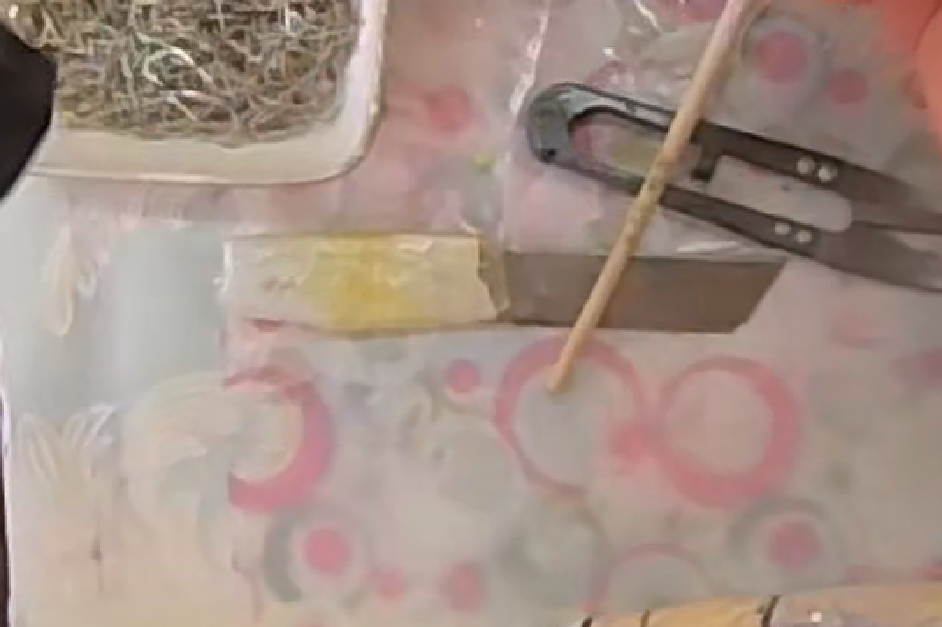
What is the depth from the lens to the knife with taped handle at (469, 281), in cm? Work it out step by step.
Edges: (223, 284), (775, 284)
Real size parallel to the image plane ≈ 12.4 cm
Size in pixels = 775 - 223 = 552 px
Focal length ≈ 1280 px
Depth = focal length × real size / size in pixels = 1280 × 12.4 / 552 = 28.8 cm
